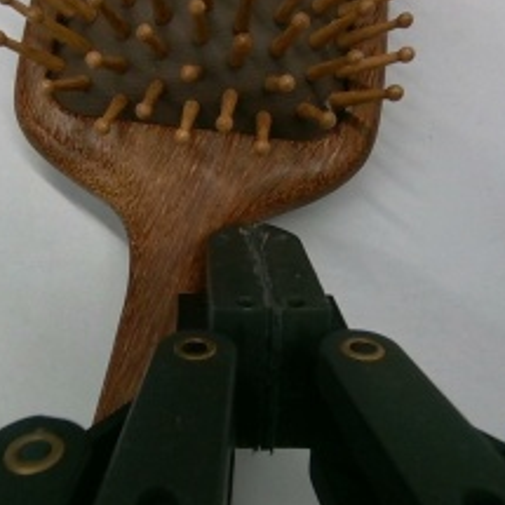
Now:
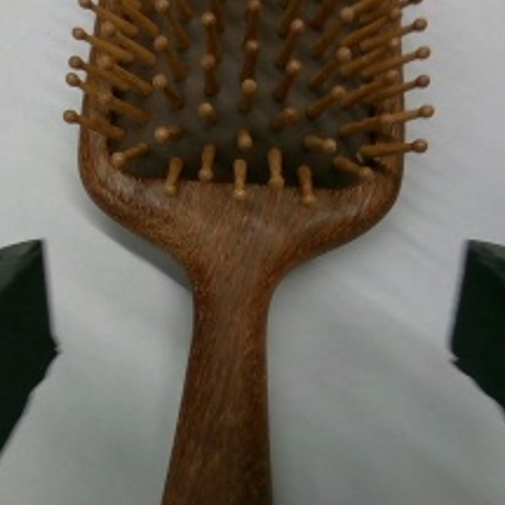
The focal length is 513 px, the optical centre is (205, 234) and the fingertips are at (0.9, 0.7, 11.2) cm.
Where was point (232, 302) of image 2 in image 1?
[171, 259]
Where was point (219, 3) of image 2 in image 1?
out of view
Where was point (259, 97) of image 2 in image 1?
[216, 28]
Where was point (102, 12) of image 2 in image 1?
out of view
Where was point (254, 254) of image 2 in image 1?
[201, 208]
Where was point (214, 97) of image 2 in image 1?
[165, 26]
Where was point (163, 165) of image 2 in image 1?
[105, 103]
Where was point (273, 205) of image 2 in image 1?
[227, 155]
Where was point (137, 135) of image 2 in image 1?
[77, 66]
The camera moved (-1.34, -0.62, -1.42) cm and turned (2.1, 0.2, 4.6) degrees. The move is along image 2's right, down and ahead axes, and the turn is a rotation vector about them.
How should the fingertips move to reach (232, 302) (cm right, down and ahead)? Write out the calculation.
In image 1: (171, 259)
Lens distortion: small
Corrected for the turn = (171, 259) rotated by (-2.1, -0.2, -4.6) degrees = (172, 281)
Shift in x = 172 - 232 = -60 px
Pixels from centre = 172 - 205 = -33 px
Depth = (focal length * move right - pixels from centre * move ahead) / shift = (513 * (-1.34) - (-33) * (-1.42)) / (-60) = (-687.42 - 46.86) / (-60) = -734.28 / (-60) = 12.2 cm
Right of the camera = (x - centre x) * depth / focal length = (232 - 205) * 12.2 / 513 = 0.6 cm
Down from the camera = (y - centre y) * depth / focal length = (302 - 234) * 12.2 / 513 = 1.6 cm
Offset = (right, down, depth) - fingertips = (0.6, 1.6, 12.2) - (0.9, 0.7, 11.2) = (-0.3, 0.9, 1.0) cm
Is that point where the fingertips would close? maybe
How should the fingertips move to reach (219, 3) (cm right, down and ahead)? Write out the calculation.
In image 1: out of view, so can't triangulate
Depth by eye ~ 12.0 cm
Right of the camera = (x - centre x) * depth / focal length = (219 - 205) * 12.0 / 513 = 0.3 cm
Down from the camera = (y - centre y) * depth / focal length = (3 - 234) * 12.0 / 513 = -5.4 cm
Offset = (right, down, depth) - fingertips = (0.3, -5.4, 12.0) - (0.9, 0.7, 11.2) = (-0.6, -6.1, 0.8) cm
Is that point where the fingertips would close? no
